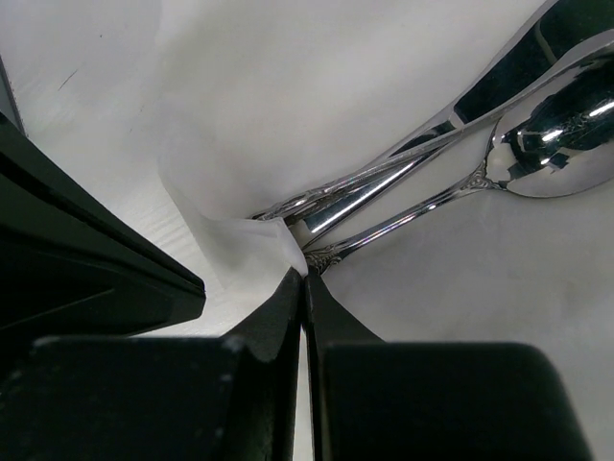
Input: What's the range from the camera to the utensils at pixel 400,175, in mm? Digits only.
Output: 141
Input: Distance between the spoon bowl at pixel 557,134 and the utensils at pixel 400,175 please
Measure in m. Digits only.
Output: 0.051
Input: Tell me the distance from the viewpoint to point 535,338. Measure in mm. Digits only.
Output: 125
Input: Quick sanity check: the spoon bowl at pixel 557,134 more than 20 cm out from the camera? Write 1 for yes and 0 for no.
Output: 0
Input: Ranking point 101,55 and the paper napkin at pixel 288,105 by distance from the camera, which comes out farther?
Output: point 101,55
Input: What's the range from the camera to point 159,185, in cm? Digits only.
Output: 19.5
